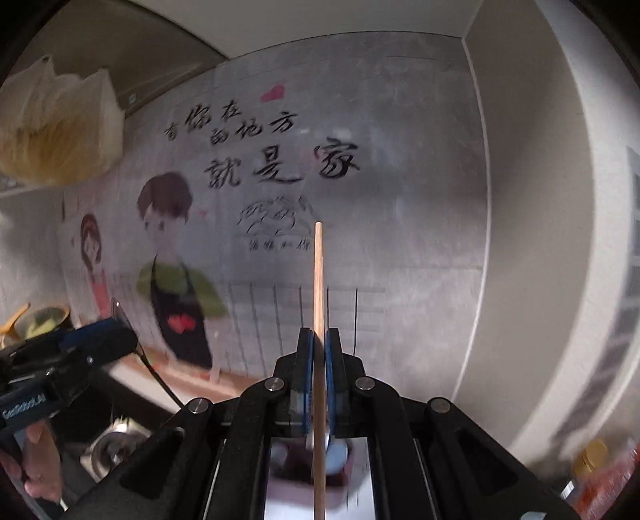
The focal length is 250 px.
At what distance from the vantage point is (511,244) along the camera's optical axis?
0.213m

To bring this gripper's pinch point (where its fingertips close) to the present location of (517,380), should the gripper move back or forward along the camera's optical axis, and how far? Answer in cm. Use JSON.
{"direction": "forward", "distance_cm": 4.2}

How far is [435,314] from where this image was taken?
32.1cm

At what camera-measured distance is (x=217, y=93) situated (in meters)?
0.296

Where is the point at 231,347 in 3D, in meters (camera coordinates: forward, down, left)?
(0.429, 0.143, 0.165)

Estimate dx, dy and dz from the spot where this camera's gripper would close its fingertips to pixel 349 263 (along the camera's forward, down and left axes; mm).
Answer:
(201, -47, -39)

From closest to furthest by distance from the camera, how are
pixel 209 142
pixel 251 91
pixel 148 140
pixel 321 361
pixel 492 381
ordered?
pixel 321 361
pixel 492 381
pixel 251 91
pixel 209 142
pixel 148 140

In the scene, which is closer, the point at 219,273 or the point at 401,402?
the point at 401,402

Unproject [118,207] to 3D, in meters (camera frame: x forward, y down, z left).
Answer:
(0.416, -0.149, 0.465)

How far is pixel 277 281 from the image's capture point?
0.363 meters

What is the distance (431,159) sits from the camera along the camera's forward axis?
265 mm

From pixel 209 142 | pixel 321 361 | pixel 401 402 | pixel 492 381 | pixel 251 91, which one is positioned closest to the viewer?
pixel 401 402

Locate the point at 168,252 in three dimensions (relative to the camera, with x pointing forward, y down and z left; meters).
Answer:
(0.404, -0.037, 0.286)

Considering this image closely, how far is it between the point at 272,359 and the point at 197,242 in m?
0.243

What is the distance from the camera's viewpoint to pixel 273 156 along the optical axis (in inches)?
12.21

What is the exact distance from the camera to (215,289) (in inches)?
15.65

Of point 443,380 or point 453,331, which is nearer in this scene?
point 453,331

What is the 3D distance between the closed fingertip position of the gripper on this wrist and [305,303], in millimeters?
235

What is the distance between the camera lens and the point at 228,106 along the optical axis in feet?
0.985

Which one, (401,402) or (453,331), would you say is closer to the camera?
(401,402)

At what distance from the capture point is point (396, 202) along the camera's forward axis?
0.293m

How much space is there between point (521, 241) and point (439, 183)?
0.128 meters

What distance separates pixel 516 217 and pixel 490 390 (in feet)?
0.682

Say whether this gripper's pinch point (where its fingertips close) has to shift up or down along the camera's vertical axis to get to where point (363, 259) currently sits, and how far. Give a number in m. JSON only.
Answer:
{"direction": "up", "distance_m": 0.053}

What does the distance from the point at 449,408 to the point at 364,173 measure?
285mm

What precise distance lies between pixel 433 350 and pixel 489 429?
15.8cm

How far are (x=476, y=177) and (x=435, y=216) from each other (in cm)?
8.2
